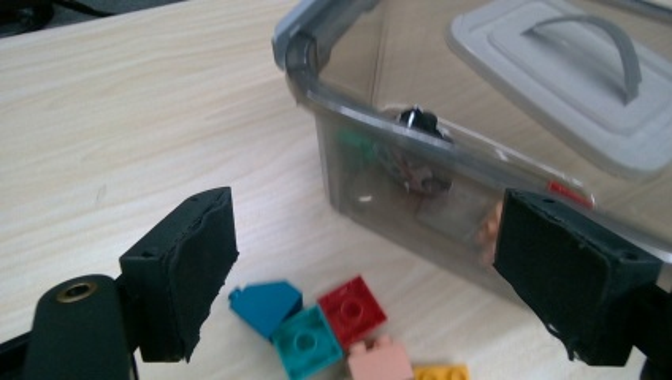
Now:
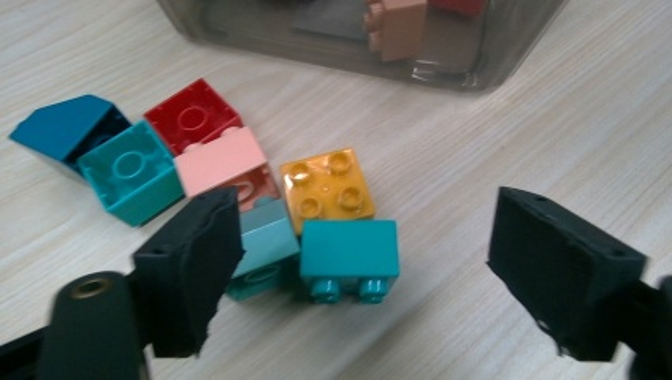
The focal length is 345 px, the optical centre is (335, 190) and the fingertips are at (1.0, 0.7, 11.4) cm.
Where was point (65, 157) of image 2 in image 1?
[270, 334]
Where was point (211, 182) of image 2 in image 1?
out of view
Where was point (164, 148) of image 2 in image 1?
[331, 334]
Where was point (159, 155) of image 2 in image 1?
[326, 339]
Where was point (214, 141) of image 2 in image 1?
[376, 349]
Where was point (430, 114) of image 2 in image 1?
[518, 328]
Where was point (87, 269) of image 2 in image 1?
out of view
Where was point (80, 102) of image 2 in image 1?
[278, 287]
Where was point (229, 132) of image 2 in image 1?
[385, 342]
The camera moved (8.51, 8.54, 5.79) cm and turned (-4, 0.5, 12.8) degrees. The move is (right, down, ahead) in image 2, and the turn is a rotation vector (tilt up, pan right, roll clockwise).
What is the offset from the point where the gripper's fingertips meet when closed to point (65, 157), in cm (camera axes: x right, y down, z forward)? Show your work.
Match in image 1: (270, 334)
Lens distortion: small
With the camera's turn undone = (270, 334) rotated by (4, -0.5, -12.8) degrees = (299, 318)
Disparity in x = 299 − 65 = 234 px
Pixels from centre = 299 − 335 = -36 px
Depth = (focal length × move right − pixels from centre × move ahead) / disparity = (345 × 8.51 − (-36) × 5.79) / 234 = (2935.95 − (-208.44)) / 234 = 3144.39 / 234 = 13.4 cm
Right of the camera = (x − centre x) × depth / focal length = (65 − 335) × 13.4 / 345 = -10.5 cm
Down from the camera = (y − centre y) × depth / focal length = (157 − 190) × 13.4 / 345 = -1.3 cm
Offset = (right, down, depth) − fingertips = (-10.5, -1.3, 13.4) − (1.0, 0.7, 11.4) = (-11.5, -2.0, 2.0) cm
Between the fingers? no
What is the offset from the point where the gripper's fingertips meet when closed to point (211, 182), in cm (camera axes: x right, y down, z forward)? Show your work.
Match in image 1: out of view, so can't triangulate
Depth ≈ 12.6 cm
Right of the camera = (x − centre x) × depth / focal length = (211 − 335) × 12.6 / 345 = -4.5 cm
Down from the camera = (y − centre y) × depth / focal length = (182 − 190) × 12.6 / 345 = -0.3 cm
Offset = (right, down, depth) − fingertips = (-4.5, -0.3, 12.6) − (1.0, 0.7, 11.4) = (-5.5, -1.0, 1.2) cm
Between the fingers? no
